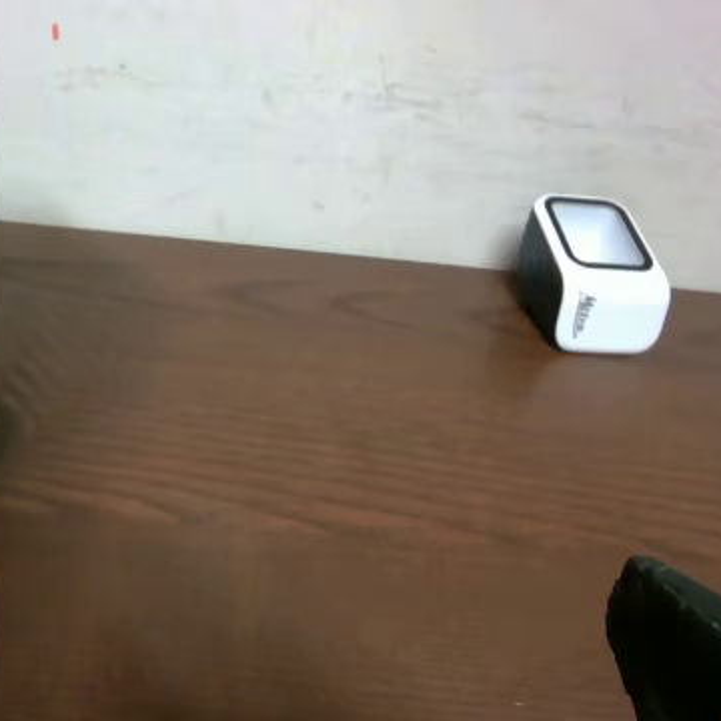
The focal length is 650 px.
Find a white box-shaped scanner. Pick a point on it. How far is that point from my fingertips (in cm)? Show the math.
Where the fingertips would meet: pixel (291, 592), depth: about 9.5 cm
White box-shaped scanner: pixel (593, 277), depth: about 47.8 cm
Ahead = object depth - fingertip depth = 47.8 - 9.5 = 38.3 cm
Right of the fingertips: about 21.9 cm
Down from the fingertips: about -9.6 cm
Straight-line distance = sqrt(ahead^2 + right^2 + down^2) = sqrt(38.3^2 + 21.9^2 + (-9.6)^2) = 45.2 cm
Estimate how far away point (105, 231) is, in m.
0.607
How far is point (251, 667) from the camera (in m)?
0.260
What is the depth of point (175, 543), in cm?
30.9
